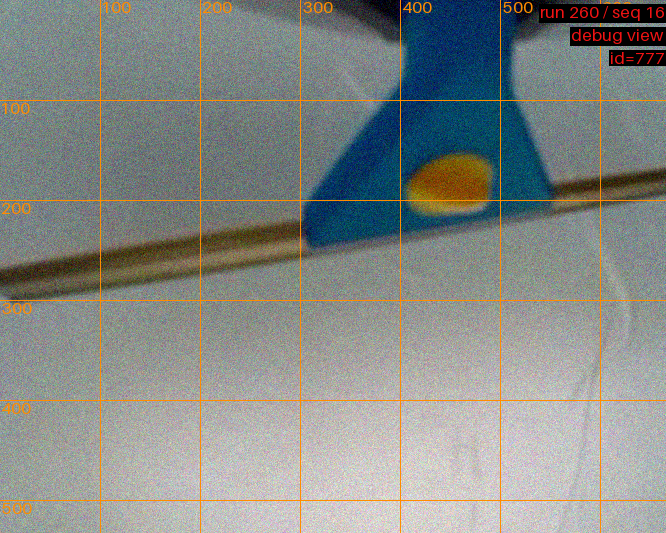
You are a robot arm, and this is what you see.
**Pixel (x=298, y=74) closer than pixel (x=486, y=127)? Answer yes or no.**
No

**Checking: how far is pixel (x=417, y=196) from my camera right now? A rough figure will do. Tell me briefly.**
About 10 cm from the camera.

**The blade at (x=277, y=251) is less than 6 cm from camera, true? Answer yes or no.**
No

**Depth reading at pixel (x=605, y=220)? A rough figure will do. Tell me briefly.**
Roughly 13 cm from the viewpoint.

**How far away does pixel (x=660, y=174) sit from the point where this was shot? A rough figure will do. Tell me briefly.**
13 cm, roughly.

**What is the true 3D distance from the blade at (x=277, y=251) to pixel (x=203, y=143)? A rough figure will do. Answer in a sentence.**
The distance is about 6 cm.

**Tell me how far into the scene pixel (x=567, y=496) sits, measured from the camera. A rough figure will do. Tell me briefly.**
Around 12 cm.

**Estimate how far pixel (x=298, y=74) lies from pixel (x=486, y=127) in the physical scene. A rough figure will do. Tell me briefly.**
Close to 10 cm.

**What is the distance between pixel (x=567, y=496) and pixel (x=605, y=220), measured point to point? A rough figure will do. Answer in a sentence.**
I'd say 13 cm.

